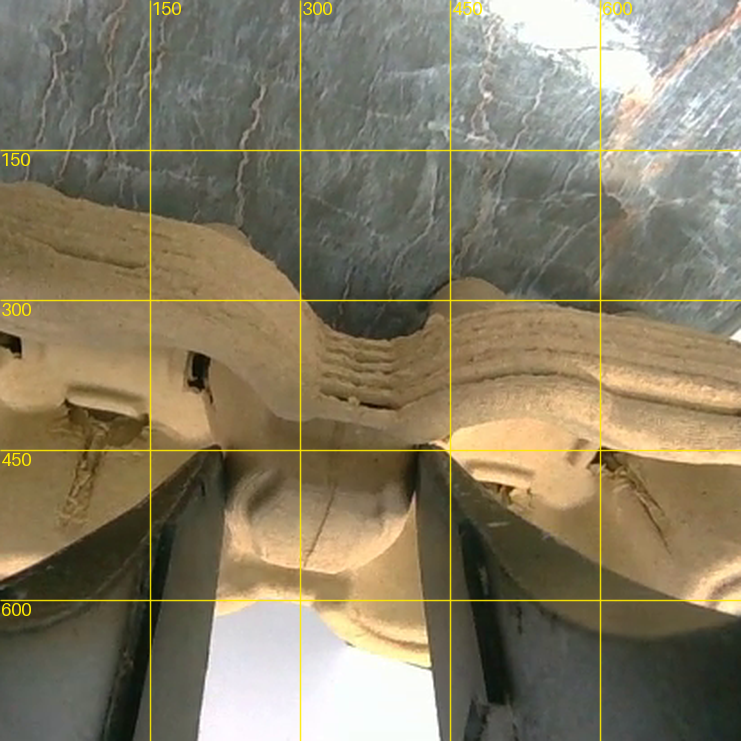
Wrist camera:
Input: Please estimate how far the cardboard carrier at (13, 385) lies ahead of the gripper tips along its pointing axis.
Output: 2.5 cm
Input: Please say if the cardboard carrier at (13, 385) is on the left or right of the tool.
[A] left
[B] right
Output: [A] left
